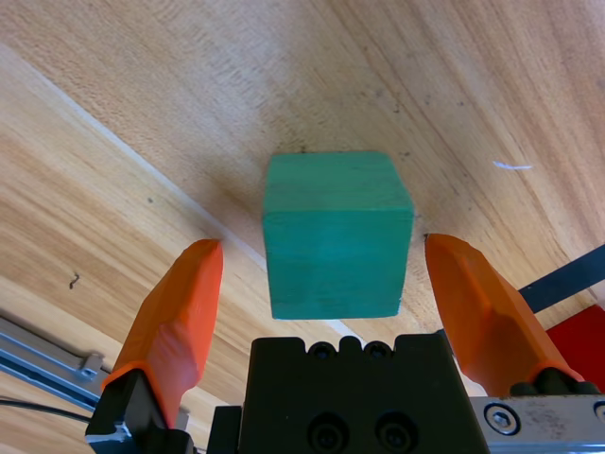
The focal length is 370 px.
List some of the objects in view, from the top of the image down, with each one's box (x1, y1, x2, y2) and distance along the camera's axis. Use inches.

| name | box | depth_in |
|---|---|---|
| green wooden block | [263, 151, 414, 320] | 3.9 |
| red object | [103, 240, 223, 428] | 3.7 |
| black flat strip | [519, 245, 605, 313] | 6.3 |
| red object | [547, 306, 605, 392] | 6.6 |
| metal rail | [0, 317, 188, 429] | 6.7 |

